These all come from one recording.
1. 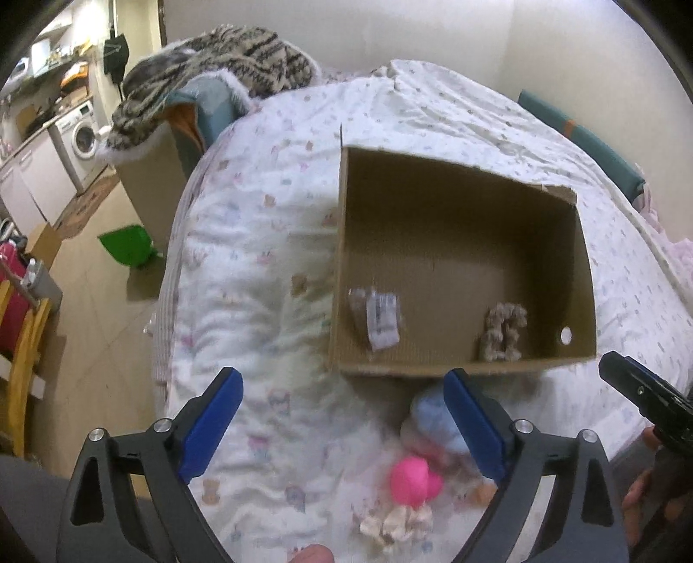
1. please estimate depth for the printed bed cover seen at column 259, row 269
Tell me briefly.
I'd estimate 31 cm.
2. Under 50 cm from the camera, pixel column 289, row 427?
yes
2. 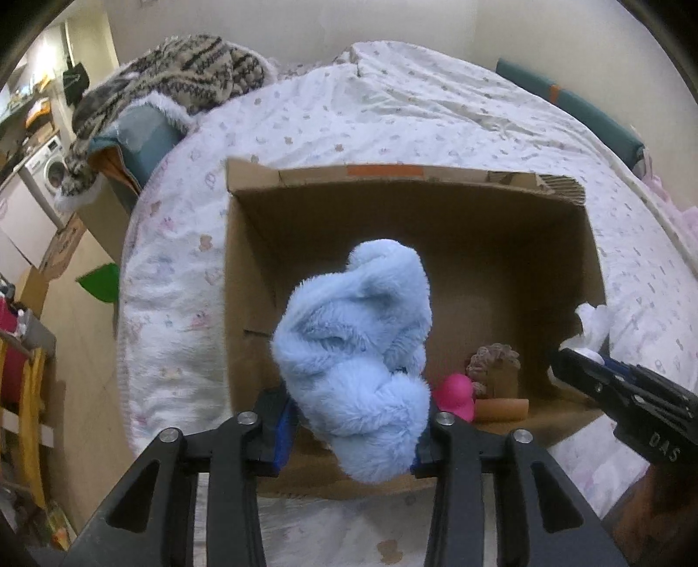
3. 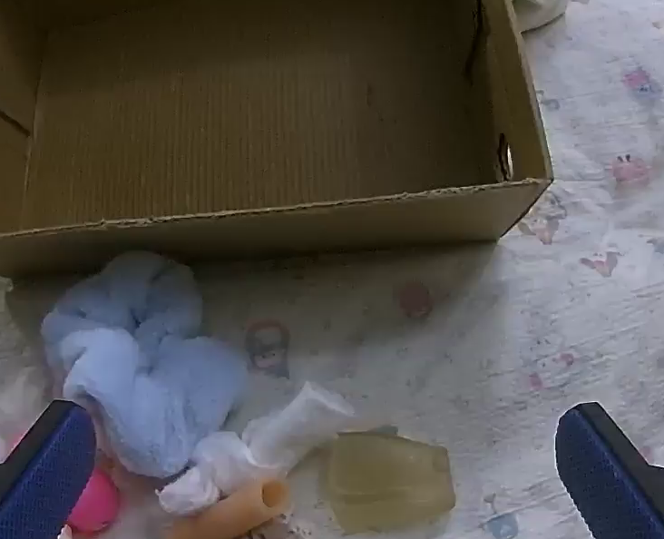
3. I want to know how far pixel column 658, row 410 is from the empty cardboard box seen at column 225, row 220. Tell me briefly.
Looks like 19 cm.
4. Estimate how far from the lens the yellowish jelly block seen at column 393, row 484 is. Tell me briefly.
20 cm, roughly.
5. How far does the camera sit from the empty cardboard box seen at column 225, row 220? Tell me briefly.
20 cm from the camera.
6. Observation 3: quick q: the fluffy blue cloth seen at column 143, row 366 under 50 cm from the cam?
yes
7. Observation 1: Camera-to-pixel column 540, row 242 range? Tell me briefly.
It's roughly 29 cm from the lens.
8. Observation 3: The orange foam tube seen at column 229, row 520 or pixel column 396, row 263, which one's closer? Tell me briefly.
I'd say the orange foam tube seen at column 229, row 520.
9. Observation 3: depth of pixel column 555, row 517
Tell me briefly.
That's 18 cm.
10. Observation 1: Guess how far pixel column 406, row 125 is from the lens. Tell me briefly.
Pixel column 406, row 125 sits about 66 cm away.
